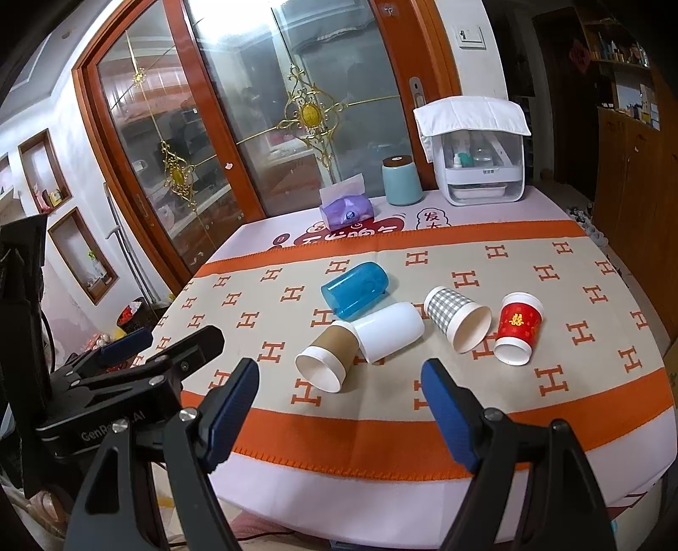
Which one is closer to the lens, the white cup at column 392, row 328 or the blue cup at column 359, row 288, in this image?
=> the white cup
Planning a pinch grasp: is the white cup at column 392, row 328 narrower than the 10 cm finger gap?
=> yes
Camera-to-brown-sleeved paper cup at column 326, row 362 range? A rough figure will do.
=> 31 cm
